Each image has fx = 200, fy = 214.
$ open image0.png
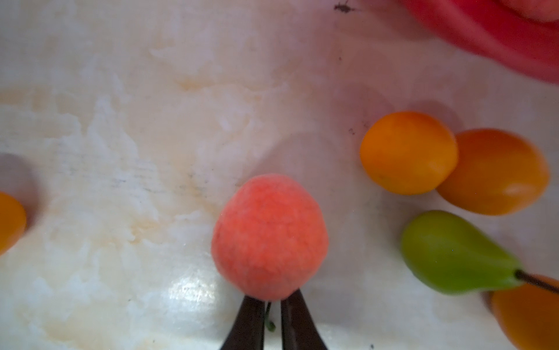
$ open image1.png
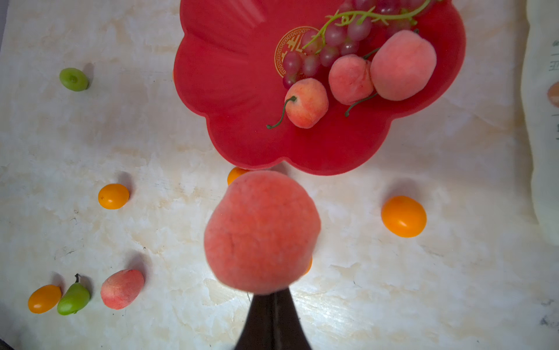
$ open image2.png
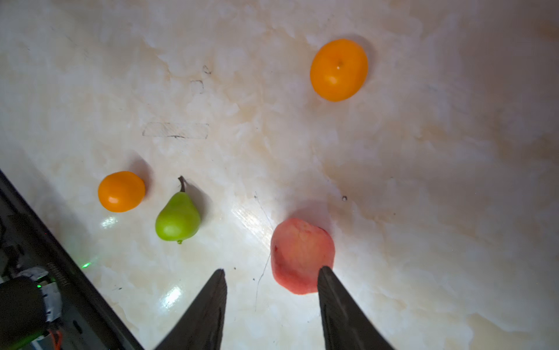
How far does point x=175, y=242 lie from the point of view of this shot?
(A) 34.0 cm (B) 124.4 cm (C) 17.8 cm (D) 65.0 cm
C
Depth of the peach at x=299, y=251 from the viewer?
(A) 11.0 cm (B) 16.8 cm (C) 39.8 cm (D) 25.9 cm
A
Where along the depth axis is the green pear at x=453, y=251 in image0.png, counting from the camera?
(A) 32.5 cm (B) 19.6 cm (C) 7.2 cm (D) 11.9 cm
C
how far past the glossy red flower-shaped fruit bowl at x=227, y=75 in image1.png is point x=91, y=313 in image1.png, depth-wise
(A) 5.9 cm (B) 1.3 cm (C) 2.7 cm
A
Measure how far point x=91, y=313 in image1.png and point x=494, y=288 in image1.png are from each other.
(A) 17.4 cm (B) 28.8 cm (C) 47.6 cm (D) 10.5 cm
C
